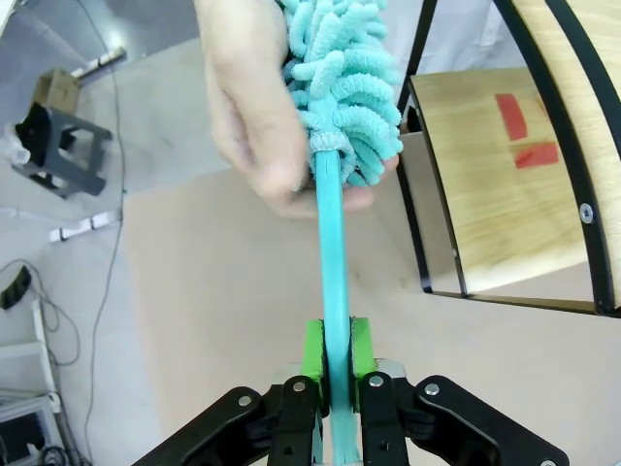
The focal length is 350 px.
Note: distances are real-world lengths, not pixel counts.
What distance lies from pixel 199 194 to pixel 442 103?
0.335 m

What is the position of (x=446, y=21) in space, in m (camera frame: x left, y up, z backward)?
(-0.196, 0.323, -0.429)

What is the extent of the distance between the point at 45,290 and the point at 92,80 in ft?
3.988

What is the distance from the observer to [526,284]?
415 millimetres

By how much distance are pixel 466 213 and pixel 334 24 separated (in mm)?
199

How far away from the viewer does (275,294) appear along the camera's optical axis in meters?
0.444

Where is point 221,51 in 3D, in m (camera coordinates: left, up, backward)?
(0.038, 0.076, -0.125)

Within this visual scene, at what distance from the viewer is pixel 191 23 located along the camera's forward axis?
157.0 cm

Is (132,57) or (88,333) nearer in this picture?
(88,333)

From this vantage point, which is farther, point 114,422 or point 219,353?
point 114,422

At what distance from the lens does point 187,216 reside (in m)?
0.467

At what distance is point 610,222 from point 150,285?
0.504 meters

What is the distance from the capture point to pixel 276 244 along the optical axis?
1.480 feet

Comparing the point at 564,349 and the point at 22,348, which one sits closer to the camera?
the point at 564,349

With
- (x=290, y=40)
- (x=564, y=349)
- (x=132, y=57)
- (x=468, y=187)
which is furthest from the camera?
(x=132, y=57)

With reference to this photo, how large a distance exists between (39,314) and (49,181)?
692 mm

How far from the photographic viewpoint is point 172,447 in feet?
0.258

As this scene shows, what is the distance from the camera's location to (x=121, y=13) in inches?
64.58

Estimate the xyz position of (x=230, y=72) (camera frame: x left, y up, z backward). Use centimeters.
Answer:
(3.4, 6.7, -12.8)

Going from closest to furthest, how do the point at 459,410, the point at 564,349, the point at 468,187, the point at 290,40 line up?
the point at 459,410, the point at 290,40, the point at 468,187, the point at 564,349

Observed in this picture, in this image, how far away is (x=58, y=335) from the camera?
1410 millimetres

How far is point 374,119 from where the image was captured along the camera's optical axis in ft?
0.439

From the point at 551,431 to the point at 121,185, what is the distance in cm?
177.4
